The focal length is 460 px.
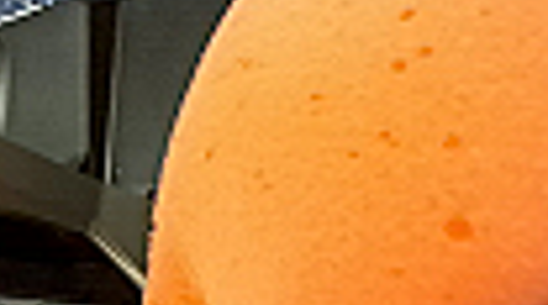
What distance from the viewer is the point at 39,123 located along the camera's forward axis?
508mm

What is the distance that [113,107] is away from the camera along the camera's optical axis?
1.694 feet

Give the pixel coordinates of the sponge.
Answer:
(434,165)

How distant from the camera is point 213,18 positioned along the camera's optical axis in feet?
1.62

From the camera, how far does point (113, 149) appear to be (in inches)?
19.85

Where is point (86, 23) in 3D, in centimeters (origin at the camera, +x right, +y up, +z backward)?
(-20.8, 14.3, -50.7)

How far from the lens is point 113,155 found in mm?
502

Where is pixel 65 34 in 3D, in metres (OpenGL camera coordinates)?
(-0.235, 0.134, -0.512)

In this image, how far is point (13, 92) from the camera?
0.53 meters

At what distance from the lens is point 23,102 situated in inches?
20.54

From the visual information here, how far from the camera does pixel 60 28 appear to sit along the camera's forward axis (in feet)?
1.70
